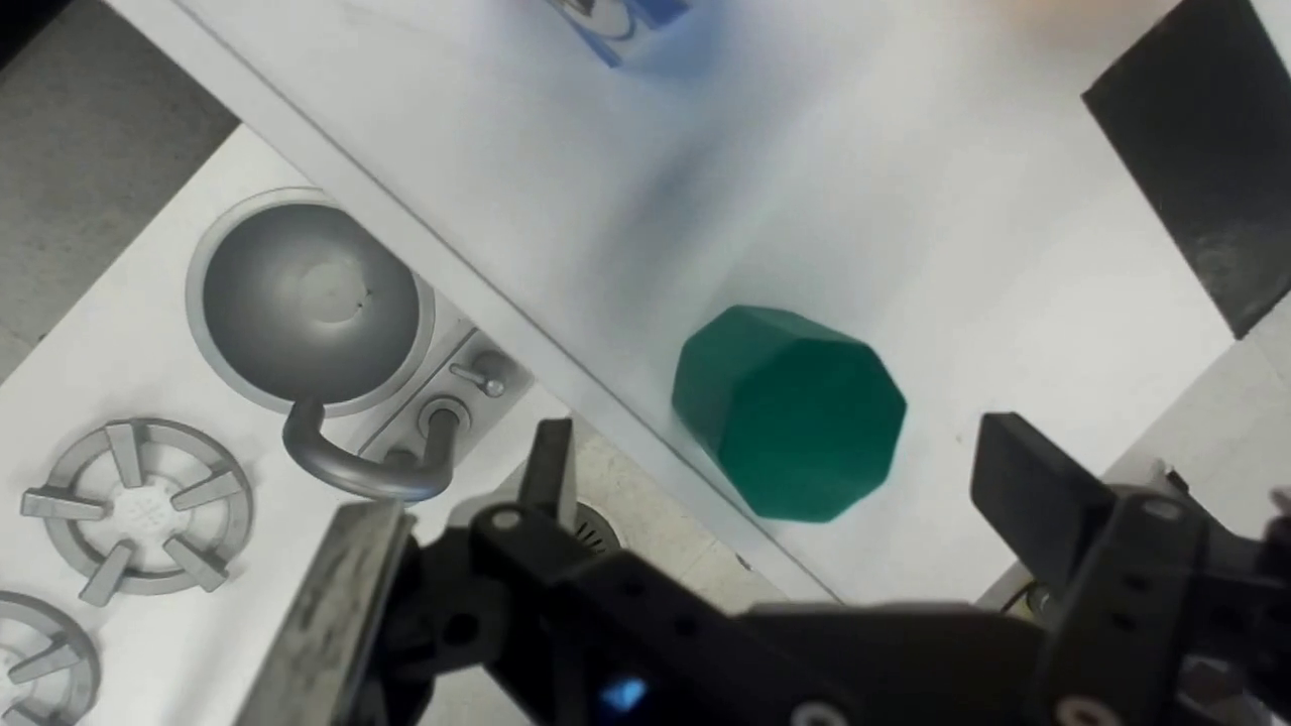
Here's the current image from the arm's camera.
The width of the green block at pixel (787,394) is 0.036 m.
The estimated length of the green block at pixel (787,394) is 0.051 m.
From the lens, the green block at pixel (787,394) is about 0.140 m away.
